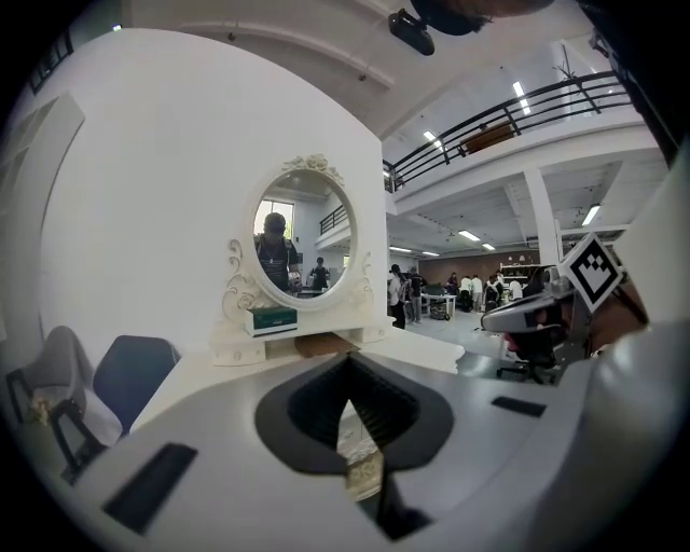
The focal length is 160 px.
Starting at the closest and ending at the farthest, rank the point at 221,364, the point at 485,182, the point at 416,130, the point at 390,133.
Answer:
the point at 221,364 → the point at 485,182 → the point at 390,133 → the point at 416,130

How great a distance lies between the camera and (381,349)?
0.592m

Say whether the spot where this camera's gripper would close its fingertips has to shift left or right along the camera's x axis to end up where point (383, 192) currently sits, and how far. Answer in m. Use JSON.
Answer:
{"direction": "right", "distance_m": 0.218}

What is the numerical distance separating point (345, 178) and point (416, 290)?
14.083ft

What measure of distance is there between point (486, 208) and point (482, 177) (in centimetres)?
158.0

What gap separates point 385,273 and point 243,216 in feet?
2.366

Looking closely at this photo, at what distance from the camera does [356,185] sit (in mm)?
772

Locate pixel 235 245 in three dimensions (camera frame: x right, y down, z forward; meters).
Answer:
(-0.390, -0.107, 0.507)

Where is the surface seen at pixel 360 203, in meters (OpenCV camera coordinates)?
(0.076, -0.367, 0.782)

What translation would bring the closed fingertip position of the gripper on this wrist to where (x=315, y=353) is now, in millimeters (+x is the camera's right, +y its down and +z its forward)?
(-102, 187, 361)

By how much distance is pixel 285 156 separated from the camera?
1.906 ft

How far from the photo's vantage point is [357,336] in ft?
2.190

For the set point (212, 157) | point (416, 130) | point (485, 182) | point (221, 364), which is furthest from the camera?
point (416, 130)

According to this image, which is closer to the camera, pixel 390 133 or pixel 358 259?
pixel 358 259

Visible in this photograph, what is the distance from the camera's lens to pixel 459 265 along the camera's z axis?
18.372 feet

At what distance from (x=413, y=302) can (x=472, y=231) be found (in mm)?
2839

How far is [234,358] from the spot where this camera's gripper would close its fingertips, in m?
0.492

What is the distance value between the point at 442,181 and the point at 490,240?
4.370 metres

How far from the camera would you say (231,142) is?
0.468 m

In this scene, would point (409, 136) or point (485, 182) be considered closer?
point (485, 182)

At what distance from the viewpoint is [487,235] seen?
4249mm

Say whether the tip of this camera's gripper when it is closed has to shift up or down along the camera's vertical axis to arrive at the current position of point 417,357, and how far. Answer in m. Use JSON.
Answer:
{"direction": "down", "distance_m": 0.238}

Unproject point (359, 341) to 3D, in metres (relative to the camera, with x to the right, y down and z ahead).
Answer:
(0.059, 0.280, 0.660)

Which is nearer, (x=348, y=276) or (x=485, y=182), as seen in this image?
(x=348, y=276)

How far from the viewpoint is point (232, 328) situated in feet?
1.613

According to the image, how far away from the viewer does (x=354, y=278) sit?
0.750 metres

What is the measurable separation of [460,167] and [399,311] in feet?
9.167
